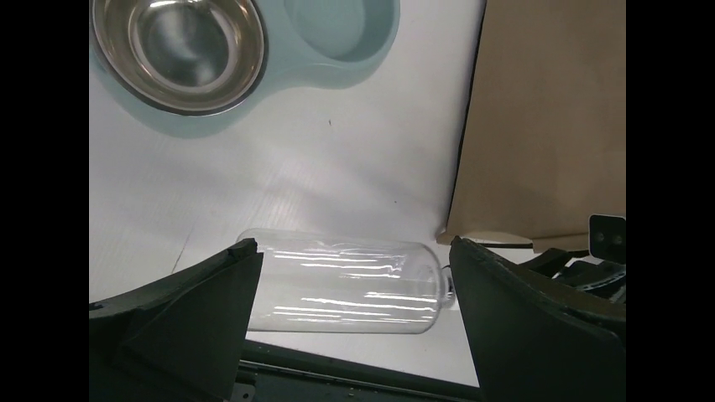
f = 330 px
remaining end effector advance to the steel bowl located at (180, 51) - 22 cm
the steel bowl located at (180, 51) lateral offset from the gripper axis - Left by 16 cm
